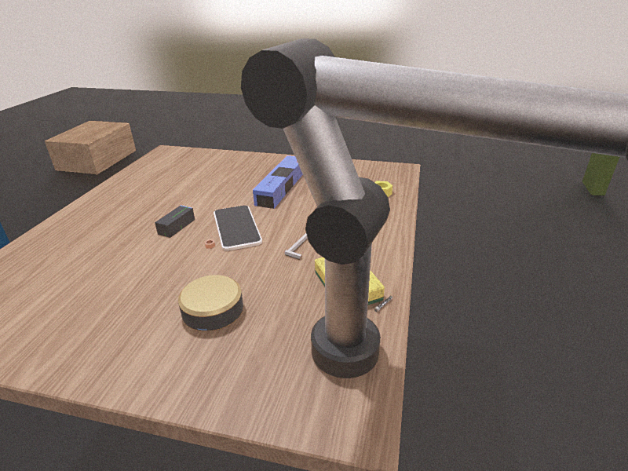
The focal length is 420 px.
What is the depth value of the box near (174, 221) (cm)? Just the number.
76.3

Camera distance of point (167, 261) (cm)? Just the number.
70.3

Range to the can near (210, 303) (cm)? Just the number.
55.9

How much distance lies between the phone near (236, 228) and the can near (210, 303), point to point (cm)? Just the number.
23.7

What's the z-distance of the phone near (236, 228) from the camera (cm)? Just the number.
77.2

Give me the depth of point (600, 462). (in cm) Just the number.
132.8

